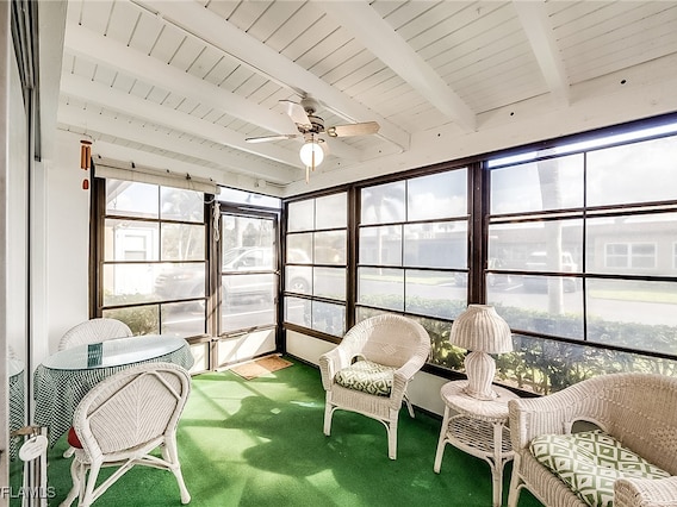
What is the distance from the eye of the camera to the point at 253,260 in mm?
4388

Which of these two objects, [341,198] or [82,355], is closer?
[82,355]

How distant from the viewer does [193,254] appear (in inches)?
150

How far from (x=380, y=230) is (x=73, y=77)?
264 cm

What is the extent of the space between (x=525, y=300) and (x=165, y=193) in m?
3.76

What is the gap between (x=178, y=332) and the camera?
3.70 metres

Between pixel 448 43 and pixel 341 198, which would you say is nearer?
pixel 448 43

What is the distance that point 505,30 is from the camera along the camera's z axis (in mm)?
1559

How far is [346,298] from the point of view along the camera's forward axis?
11.8 feet

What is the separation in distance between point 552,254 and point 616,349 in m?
0.70

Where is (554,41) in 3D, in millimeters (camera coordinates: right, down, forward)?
(1099, -1077, 1488)

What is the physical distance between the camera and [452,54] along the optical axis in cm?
175

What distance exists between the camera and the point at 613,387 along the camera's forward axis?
5.36ft

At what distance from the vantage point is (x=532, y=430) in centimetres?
156

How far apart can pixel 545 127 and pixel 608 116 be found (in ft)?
1.15

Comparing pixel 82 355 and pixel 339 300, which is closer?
pixel 82 355

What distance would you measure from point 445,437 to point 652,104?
7.94 ft

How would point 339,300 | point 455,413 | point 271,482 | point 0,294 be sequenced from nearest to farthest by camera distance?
point 0,294 → point 271,482 → point 455,413 → point 339,300

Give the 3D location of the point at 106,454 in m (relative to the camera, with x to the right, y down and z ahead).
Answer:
(-1.21, 1.05, 1.68)

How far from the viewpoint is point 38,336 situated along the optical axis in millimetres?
2711

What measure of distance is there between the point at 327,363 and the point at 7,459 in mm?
1950

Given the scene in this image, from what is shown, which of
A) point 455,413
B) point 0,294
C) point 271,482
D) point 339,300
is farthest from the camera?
point 339,300

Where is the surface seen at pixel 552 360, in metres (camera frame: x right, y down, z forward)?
(1.54, 0.76, 2.11)
